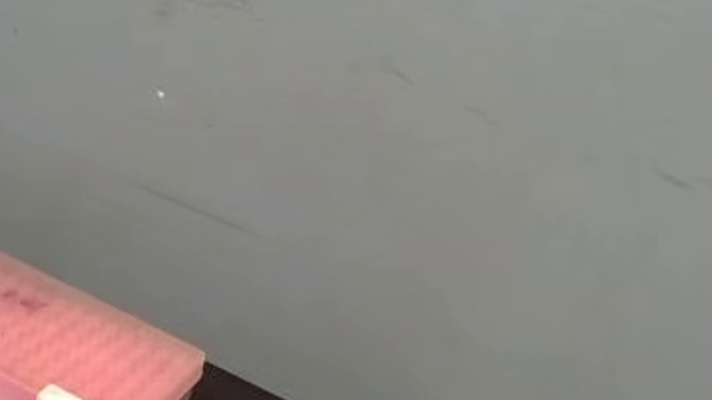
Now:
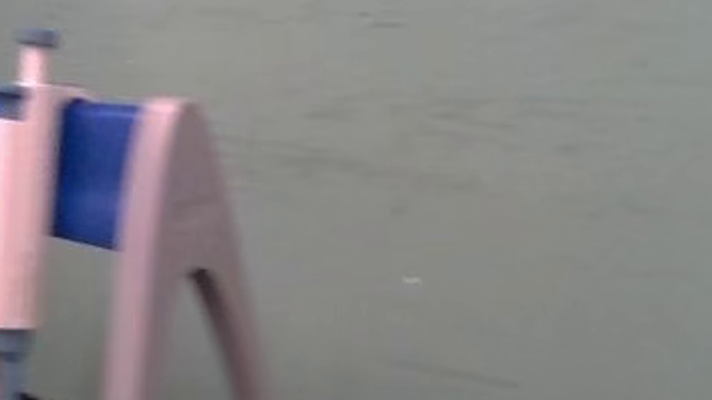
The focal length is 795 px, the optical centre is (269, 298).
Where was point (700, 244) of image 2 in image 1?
[439, 119]
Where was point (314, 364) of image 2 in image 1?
[36, 166]
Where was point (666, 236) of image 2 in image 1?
[412, 104]
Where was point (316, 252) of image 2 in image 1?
[66, 39]
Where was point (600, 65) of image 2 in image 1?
out of view
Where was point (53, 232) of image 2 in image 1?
out of view
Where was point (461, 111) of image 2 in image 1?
out of view
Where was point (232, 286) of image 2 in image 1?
out of view
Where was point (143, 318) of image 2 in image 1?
out of view
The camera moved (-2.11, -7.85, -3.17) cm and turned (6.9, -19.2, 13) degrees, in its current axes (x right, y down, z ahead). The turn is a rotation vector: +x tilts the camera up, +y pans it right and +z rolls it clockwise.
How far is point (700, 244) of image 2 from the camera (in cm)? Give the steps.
Same point in image 1: (439, 119)
Lens distortion: small
Without the rotation = (439, 119) rotated by (-6.9, 19.2, -13) degrees = (699, 131)
Shift in y = 131 - 244 = -113 px
Pixels from centre = 131 - 298 = -167 px
Depth = (focal length * move down - pixels from centre * move ahead) / shift = (795 * (-7.85) - (-167) * (-3.17)) / (-113) = (-6240.75 - 529.39) / (-113) = -6770.14 / (-113) = 59.9 cm
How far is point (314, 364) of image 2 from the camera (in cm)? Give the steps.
Same point in image 1: (36, 166)
Lens distortion: small
Without the rotation = (36, 166) rotated by (-6.9, 19.2, -13) degrees = (296, 290)
Shift in y = 290 - 364 = -74 px
Pixels from centre = 290 - 298 = -8 px
Depth = (focal length * move down - pixels from centre * move ahead) / shift = (795 * (-7.85) - (-8) * (-3.17)) / (-74) = (-6240.75 - 25.36) / (-74) = -6266.11 / (-74) = 84.7 cm
